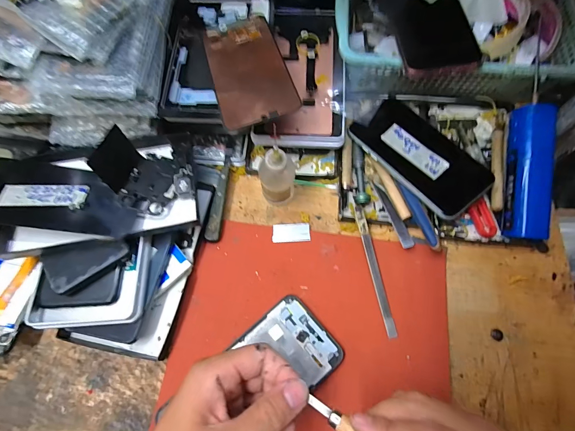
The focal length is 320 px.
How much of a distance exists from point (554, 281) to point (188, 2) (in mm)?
493

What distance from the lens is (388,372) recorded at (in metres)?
0.291

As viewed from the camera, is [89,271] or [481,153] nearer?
[89,271]

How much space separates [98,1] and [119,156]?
125 millimetres

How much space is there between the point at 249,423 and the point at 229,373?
3.3cm

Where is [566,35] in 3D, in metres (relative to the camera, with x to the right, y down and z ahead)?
(0.312, -0.202, 0.360)

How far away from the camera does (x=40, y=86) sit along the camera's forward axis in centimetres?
26.0

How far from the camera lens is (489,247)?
0.338 m

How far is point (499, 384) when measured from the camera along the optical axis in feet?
0.950

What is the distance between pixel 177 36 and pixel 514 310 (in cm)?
44.8

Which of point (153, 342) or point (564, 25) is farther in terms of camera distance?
point (564, 25)

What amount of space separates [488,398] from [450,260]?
0.125m

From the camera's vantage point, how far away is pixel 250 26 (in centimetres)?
34.4

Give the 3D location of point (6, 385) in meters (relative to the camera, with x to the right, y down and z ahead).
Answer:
(-0.257, 0.156, 0.295)

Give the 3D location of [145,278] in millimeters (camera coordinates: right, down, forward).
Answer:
(-133, 59, 302)

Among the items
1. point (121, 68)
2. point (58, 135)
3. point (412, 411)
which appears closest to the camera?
point (412, 411)

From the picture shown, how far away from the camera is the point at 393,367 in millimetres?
292

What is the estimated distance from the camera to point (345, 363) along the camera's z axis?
29.5 centimetres

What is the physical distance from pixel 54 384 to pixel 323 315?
0.256 m

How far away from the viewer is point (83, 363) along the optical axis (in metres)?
0.303

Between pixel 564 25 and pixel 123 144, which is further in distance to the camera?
pixel 564 25

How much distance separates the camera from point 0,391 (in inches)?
11.53

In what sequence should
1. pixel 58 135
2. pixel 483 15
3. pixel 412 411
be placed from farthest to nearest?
pixel 483 15 → pixel 58 135 → pixel 412 411
